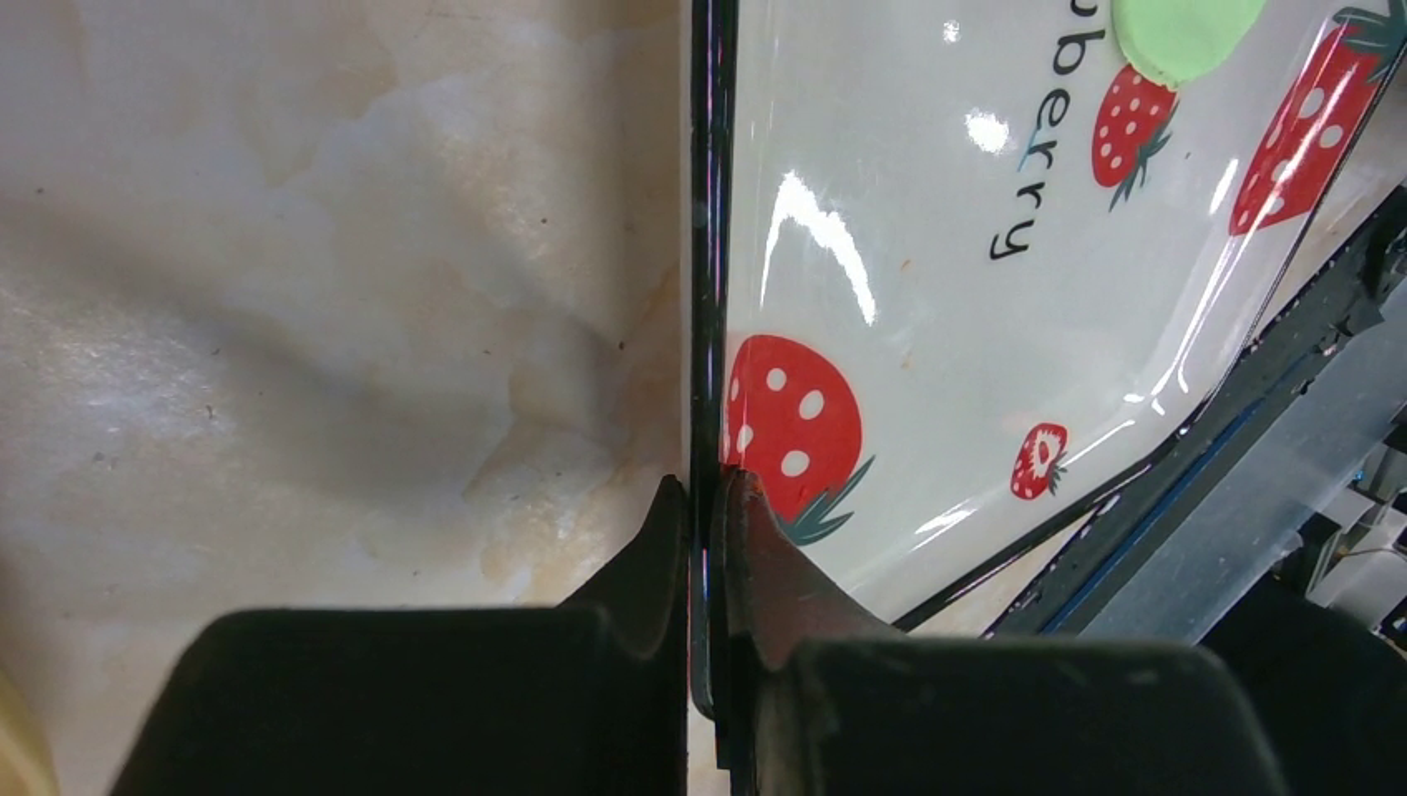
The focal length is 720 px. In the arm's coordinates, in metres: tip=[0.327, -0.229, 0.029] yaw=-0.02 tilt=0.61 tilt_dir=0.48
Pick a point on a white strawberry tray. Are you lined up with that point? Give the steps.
White strawberry tray: at (1017, 216)
Where the gripper would land if lowered straight down: (678, 450)
Offset right in the image ≈ 0.092 m
Offset up in the image ≈ 0.040 m
Image right, in the arm's axes = (cos(yaw), sin(yaw)) = (cos(-0.02), sin(-0.02)) = (1.000, -0.020)
Image up, in the arm's axes = (-sin(yaw), cos(yaw)) = (0.020, 1.000)
Move = offset right * image right + offset up * image up = 0.092 * (1.000, -0.020) + 0.040 * (0.020, 1.000) = (0.093, 0.038) m
Target = tip + move = (0.327, -0.229) + (0.093, 0.038) = (0.420, -0.191) m
Length of the move = sqrt(0.093^2 + 0.038^2) = 0.100 m
Lined up (within 0.02 m)? 0.100 >= 0.02, so no
